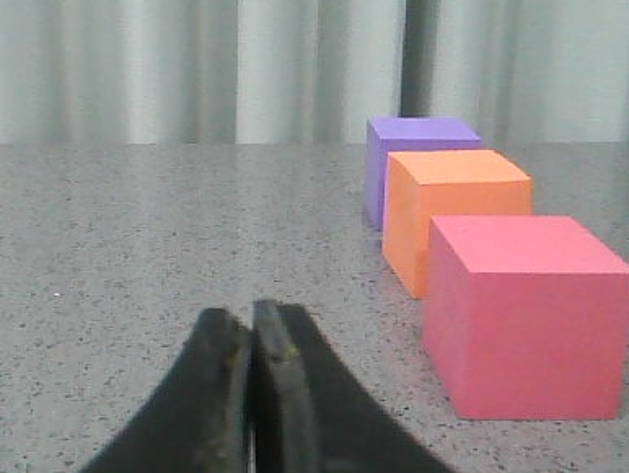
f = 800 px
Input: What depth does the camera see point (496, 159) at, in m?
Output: 0.433 meters
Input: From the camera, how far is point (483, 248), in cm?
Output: 31.3 centimeters
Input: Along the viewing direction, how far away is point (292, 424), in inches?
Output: 3.3 inches
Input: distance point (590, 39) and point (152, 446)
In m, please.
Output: 0.731 meters
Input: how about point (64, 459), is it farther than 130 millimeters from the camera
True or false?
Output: True
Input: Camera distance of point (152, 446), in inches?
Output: 3.0 inches
